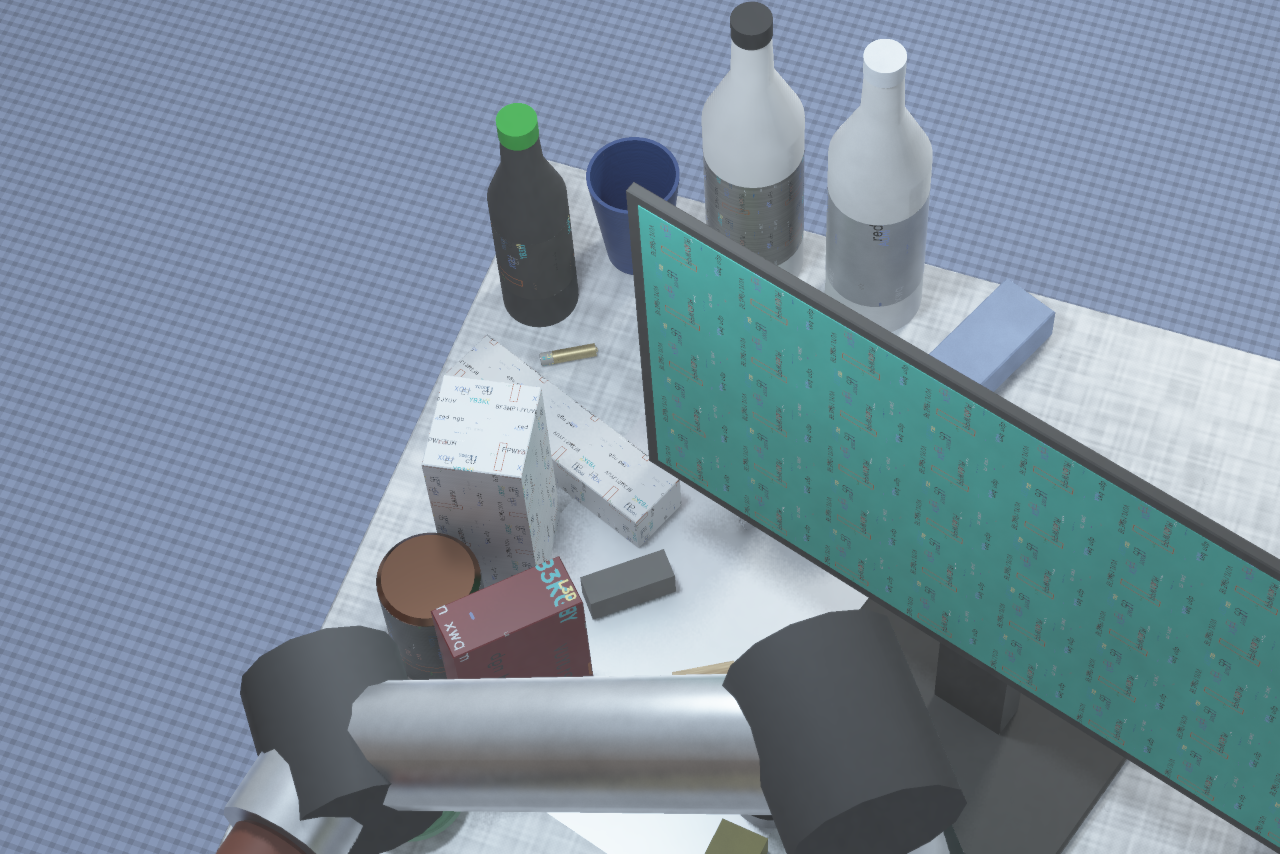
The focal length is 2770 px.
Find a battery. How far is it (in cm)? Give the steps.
Position in the image: (568, 354)
Edges: (540, 359), (597, 349)
Size in the image = sqrt((597 - 540)**2 + (359 - 349)**2) = 58 px
Actual size ~ 4.5 cm
Distance = focal length * actual size / size in the image = 2770 * 4.5 / 58 = 214.9 cm
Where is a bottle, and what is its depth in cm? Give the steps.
Position in the image: (531, 225)
Edges: (490, 219), (568, 210)
Size in the image = sqrt((568 - 490)**2 + (219 - 210)**2) = 79 px
Actual size ~ 5.8 cm
Distance = focal length * actual size / size in the image = 2770 * 5.8 / 79 = 203.4 cm
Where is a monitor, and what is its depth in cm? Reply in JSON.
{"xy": [968, 545], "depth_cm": 175.4}
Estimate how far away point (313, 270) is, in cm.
314.5
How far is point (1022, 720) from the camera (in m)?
1.977
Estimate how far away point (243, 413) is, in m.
3.053
